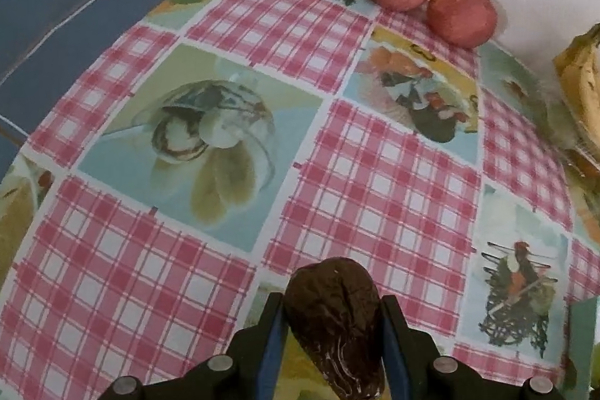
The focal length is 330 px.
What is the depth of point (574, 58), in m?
0.24
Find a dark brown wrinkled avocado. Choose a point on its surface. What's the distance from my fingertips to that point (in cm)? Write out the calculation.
Where the fingertips would meet: pixel (328, 301), depth ≈ 13.1 cm
Dark brown wrinkled avocado: pixel (333, 306), depth ≈ 10.4 cm
Forward = object depth - fingertip depth = 10.4 - 13.1 = -2.7 cm
Right of the fingertips ≈ 0.2 cm
Down from the fingertips ≈ -0.5 cm
Straight-line distance = √(forward² + right² + down²) = √((-2.7)² + 0.2² + (-0.5)²) = 2.8 cm
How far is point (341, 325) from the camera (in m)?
0.10
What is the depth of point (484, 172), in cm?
23.2
